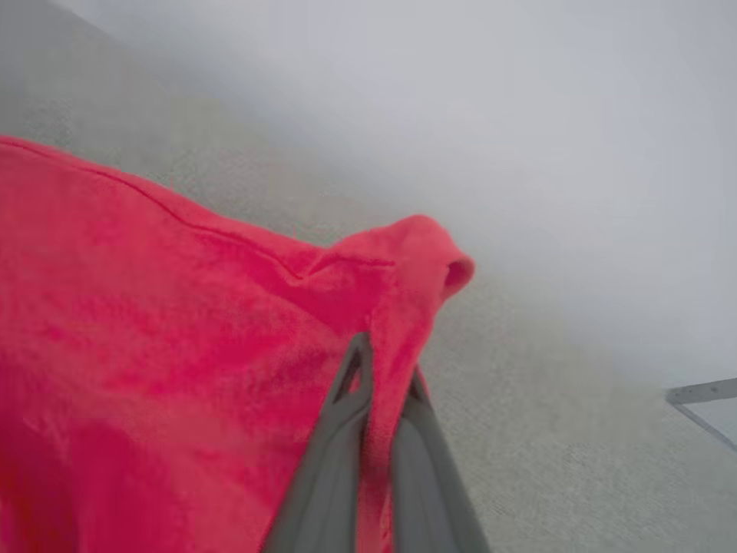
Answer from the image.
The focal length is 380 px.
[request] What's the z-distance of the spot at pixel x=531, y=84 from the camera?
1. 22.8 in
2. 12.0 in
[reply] 2
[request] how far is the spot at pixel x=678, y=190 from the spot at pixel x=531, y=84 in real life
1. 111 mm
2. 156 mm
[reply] 2
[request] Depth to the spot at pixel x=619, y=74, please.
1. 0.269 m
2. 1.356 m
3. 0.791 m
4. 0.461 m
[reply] 1
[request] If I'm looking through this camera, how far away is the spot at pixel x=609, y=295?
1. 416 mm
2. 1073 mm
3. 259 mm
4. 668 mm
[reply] 1
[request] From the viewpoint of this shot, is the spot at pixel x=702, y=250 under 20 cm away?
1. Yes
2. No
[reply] 2
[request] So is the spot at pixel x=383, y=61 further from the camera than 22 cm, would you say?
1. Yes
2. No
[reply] 1
